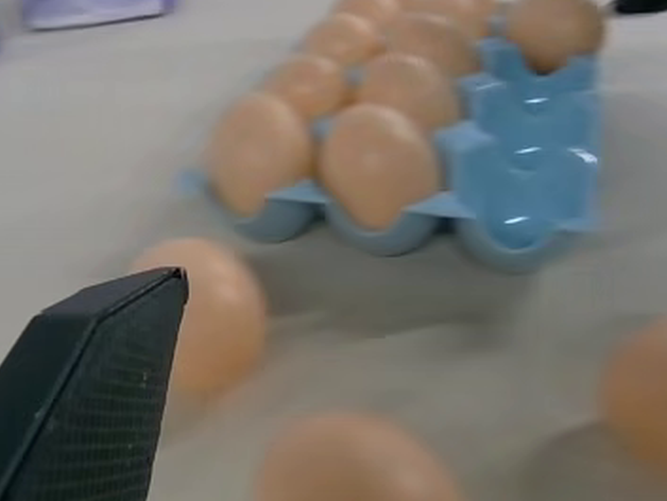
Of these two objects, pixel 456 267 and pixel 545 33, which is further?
pixel 545 33

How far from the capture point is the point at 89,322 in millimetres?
77

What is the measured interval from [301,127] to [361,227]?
43 mm

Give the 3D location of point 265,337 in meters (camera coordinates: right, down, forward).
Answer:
(-0.021, 0.027, 0.230)

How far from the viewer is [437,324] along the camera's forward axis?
231 millimetres

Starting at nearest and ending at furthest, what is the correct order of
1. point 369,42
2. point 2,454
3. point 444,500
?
point 2,454 → point 444,500 → point 369,42

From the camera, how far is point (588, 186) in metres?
0.25

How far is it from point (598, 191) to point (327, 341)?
134mm

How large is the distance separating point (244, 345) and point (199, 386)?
0.02 metres

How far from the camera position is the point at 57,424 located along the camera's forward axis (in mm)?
66

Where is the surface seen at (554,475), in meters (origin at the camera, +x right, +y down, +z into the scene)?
(0.052, 0.053, 0.171)

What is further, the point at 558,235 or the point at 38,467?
the point at 558,235

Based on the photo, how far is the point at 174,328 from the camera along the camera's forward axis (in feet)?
0.34

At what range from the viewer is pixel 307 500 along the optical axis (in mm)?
143

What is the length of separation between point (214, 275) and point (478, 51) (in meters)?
0.19

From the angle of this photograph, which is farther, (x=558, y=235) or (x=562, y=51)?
(x=562, y=51)

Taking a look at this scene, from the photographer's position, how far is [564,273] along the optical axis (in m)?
0.25

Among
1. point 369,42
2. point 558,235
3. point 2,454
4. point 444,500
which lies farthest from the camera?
point 369,42

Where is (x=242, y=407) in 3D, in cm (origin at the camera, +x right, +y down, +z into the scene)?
(-2.4, 4.2, 20.1)

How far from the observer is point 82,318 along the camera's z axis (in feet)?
0.26

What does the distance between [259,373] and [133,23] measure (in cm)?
37.3

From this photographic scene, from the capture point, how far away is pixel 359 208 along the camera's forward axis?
247 millimetres

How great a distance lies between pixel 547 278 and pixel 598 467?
8.3 cm
